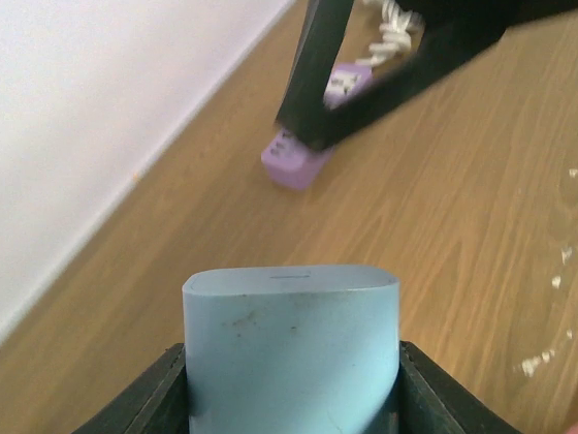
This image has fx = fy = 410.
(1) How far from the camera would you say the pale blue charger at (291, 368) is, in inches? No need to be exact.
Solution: 3 inches
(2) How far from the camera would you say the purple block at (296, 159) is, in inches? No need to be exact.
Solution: 16 inches
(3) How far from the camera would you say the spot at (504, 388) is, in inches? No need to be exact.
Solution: 10 inches
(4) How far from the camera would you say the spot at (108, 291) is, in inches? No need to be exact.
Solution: 16 inches
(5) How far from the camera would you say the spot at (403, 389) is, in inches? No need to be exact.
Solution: 3 inches
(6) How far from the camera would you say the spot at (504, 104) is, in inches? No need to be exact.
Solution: 16 inches
